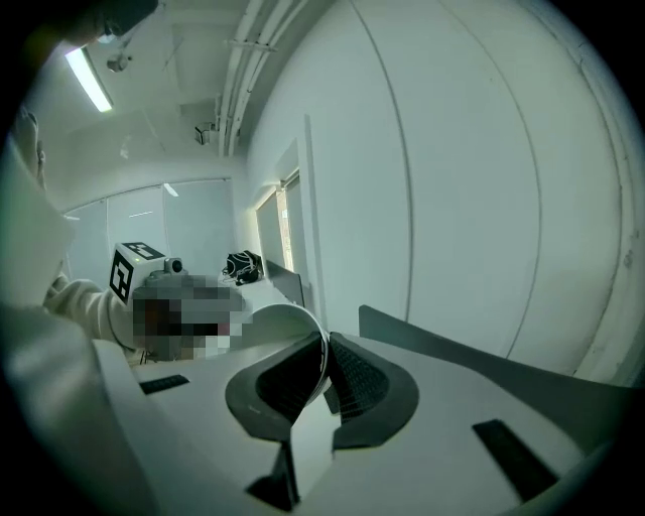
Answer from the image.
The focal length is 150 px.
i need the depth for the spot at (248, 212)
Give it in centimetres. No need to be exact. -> 256 cm
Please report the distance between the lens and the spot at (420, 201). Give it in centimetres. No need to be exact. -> 35 cm
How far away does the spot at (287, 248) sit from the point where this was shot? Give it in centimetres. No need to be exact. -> 163 cm
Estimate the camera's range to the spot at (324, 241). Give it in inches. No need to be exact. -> 29 in
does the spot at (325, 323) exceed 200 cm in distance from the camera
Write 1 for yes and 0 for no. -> 0
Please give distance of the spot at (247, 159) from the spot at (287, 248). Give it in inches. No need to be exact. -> 80 in
